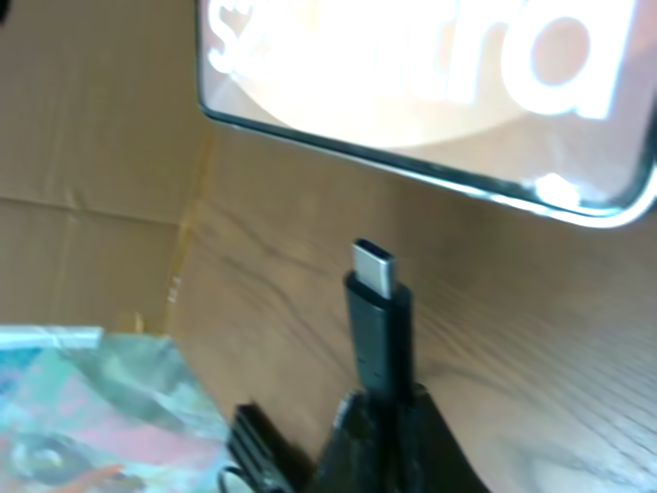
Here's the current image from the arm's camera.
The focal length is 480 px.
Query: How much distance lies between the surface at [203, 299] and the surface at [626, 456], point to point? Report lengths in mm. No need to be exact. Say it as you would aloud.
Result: six hundred fifty-four millimetres
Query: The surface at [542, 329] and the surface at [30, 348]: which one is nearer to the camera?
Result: the surface at [542, 329]
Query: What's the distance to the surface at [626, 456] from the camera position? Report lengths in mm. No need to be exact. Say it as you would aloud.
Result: two hundred sixty-four millimetres
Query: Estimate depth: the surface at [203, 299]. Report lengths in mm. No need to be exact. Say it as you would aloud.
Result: seven hundred ninety-nine millimetres
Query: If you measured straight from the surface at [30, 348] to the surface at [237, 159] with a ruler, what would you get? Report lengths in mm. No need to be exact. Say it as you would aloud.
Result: four hundred seventy-six millimetres
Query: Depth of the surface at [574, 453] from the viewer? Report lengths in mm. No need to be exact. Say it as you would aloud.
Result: two hundred eighty-nine millimetres
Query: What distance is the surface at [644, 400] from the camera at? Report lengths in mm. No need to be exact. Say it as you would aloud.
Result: two hundred sixty millimetres
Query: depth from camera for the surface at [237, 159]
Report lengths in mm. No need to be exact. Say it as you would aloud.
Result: seven hundred sixty-three millimetres
